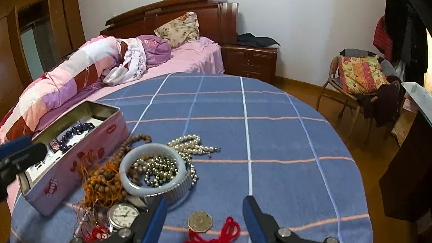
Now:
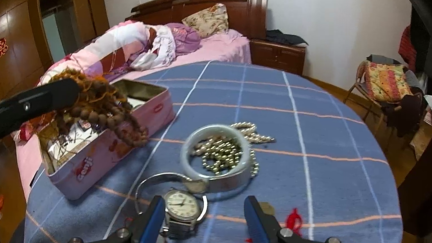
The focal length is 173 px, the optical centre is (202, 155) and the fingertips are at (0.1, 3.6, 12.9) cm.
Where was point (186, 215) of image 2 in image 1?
[128, 225]
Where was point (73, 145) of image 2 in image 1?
[45, 167]
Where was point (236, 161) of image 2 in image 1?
[173, 175]
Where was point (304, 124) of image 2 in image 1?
[254, 130]
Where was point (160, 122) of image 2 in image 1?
[115, 141]
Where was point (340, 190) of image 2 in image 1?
[288, 194]
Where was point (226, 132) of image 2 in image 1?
[161, 149]
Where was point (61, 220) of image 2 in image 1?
[38, 234]
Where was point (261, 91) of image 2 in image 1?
[215, 100]
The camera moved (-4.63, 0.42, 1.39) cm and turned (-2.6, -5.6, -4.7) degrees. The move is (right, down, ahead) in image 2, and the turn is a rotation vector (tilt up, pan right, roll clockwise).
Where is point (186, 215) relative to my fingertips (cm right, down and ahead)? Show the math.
Same point in image 1: (128, 225)
Lens distortion: too large to triangulate
Depth ≈ 13.7 cm
Right of the camera ≈ -1.3 cm
Down from the camera ≈ 4.9 cm
From the fingertips = (right, down, depth) - fingertips = (-1.3, 4.9, 13.7) - (0.1, 3.6, 12.9) = (-1.4, 1.3, 0.8) cm
Between the fingers? maybe
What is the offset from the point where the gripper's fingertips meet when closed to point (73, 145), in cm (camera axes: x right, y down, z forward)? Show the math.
Same point in image 1: (45, 167)
Lens distortion: too large to triangulate
Depth ≈ 22.7 cm
Right of the camera ≈ -21.3 cm
Down from the camera ≈ -1.6 cm
From the fingertips = (right, down, depth) - fingertips = (-21.3, -1.6, 22.7) - (0.1, 3.6, 12.9) = (-21.4, -5.2, 9.8) cm
Between the fingers? no
